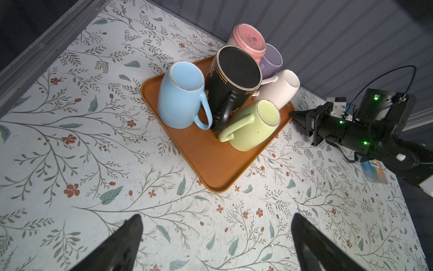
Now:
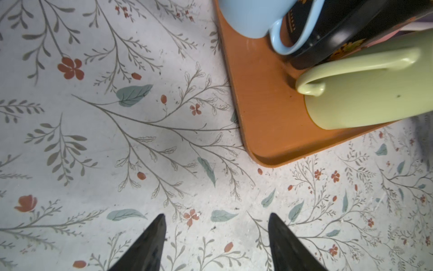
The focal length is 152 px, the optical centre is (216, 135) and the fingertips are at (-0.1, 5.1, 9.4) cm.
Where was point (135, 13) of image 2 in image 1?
[111, 147]
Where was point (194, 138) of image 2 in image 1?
[153, 213]
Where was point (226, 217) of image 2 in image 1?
[180, 264]
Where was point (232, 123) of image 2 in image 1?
[178, 195]
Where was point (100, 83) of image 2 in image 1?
[89, 194]
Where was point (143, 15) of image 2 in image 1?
[116, 146]
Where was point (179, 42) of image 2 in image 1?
[138, 155]
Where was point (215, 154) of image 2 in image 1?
[168, 220]
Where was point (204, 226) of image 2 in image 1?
out of view
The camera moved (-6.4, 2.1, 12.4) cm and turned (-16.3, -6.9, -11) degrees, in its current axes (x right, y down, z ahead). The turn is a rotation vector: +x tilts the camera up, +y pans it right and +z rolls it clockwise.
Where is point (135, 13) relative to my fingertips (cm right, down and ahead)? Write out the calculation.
Same point in image 1: (111, 147)
Lens distortion: small, but non-square pixels can throw off triangulation
Estimated depth ~ 14.8 cm
Right of the camera ~ -7.9 cm
Down from the camera ~ -11.2 cm
Offset = (right, down, depth) - fingertips = (-7.9, -11.2, 14.8) - (-0.1, 5.1, 9.4) = (-7.8, -16.3, 5.4) cm
Would closing now pinch that exact spot? no
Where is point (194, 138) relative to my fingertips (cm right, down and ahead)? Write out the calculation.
Same point in image 1: (153, 213)
Lens distortion: small
Corrected for the turn = (153, 213) rotated by (16.3, 6.9, 11) degrees = (170, 153)
Shift in x = 170 - 194 = -24 px
Pixels from centre = 170 - 216 = -46 px
Depth = (focal length * move right - pixels from centre * move ahead) / shift = (152 * (-6.4) - (-46) * 12.4) / (-24) = (-972.8 - (-570.4)) / (-24) = -402.4 / (-24) = 16.8 cm
Right of the camera = (x - centre x) * depth / focal length = (194 - 216) * 16.8 / 152 = -2.4 cm
Down from the camera = (y - centre y) * depth / focal length = (138 - 135) * 16.8 / 152 = 0.3 cm
Offset = (right, down, depth) - fingertips = (-2.4, 0.3, 16.8) - (-0.1, 5.1, 9.4) = (-2.3, -4.8, 7.4) cm
Would closing now pinch that exact spot? no
